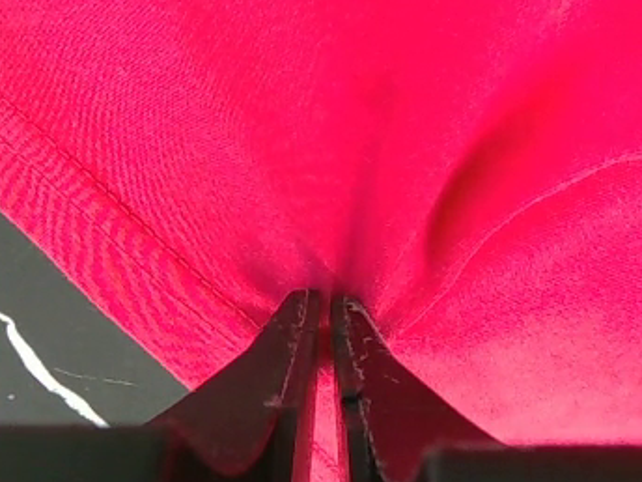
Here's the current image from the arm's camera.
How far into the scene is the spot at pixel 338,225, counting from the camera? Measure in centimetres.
Close to 13.5 centimetres.
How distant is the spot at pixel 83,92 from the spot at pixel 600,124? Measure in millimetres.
Around 92 millimetres.
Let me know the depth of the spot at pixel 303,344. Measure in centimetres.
That's 11.9 centimetres.
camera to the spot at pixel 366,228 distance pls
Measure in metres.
0.133 metres or so.
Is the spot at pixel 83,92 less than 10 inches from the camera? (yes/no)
Yes
